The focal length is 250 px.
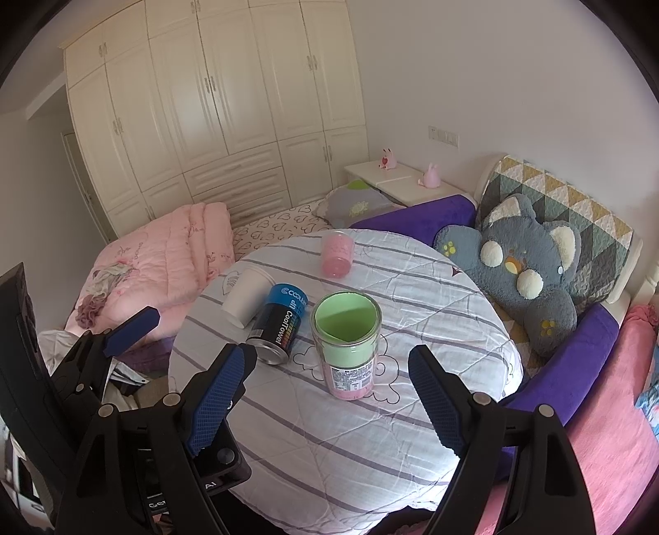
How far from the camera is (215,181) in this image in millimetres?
1750

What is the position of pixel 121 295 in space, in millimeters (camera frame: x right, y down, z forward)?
(-822, 51, 783)

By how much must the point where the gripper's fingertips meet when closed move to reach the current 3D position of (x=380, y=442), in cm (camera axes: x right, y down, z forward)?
(6.2, 14.4, 11.3)

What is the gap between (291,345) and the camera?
0.340 meters

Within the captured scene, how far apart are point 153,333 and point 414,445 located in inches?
36.65

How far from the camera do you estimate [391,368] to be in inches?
12.42

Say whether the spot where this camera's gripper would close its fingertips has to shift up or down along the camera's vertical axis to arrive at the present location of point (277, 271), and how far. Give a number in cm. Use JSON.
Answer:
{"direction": "up", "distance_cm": 5.9}

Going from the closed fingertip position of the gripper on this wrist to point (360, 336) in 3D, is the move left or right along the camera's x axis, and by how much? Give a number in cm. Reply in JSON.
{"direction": "right", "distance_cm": 3.6}

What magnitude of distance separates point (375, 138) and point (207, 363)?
2.058 metres

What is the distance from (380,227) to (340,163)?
4.761 feet

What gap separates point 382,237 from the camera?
54.0 cm

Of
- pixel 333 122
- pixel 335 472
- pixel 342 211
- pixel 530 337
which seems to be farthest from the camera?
pixel 333 122

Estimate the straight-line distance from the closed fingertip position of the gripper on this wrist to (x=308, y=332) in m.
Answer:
0.259

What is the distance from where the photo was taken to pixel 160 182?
1563mm

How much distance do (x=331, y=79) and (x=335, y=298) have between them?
2.076 metres

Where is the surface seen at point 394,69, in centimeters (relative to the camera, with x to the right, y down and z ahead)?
(46.5, -141.9, 120.1)

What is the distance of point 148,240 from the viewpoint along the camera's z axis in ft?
3.754

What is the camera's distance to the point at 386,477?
20.9 centimetres

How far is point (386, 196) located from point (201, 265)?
1023 mm

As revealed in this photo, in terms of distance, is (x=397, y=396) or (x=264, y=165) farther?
(x=264, y=165)

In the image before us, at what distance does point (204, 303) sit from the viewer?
468 mm

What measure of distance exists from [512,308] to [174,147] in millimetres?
2210

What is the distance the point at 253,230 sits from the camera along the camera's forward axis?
1.575m

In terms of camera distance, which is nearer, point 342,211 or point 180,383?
point 180,383

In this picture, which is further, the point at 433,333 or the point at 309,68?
the point at 309,68

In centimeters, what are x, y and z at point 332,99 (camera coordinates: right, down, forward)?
(6.1, -147.1, 165.5)

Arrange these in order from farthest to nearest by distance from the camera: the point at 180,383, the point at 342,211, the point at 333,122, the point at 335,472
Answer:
the point at 333,122 → the point at 342,211 → the point at 180,383 → the point at 335,472
